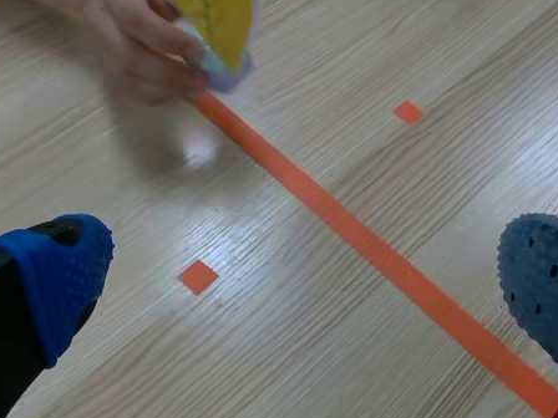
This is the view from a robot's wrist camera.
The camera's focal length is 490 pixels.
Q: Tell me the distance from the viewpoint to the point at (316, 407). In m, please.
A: 0.285 m.
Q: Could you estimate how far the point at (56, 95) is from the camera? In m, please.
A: 0.403 m.
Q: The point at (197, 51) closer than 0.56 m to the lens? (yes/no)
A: Yes.
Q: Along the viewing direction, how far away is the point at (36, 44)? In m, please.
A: 0.433 m.
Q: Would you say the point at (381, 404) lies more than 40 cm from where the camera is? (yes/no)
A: No.
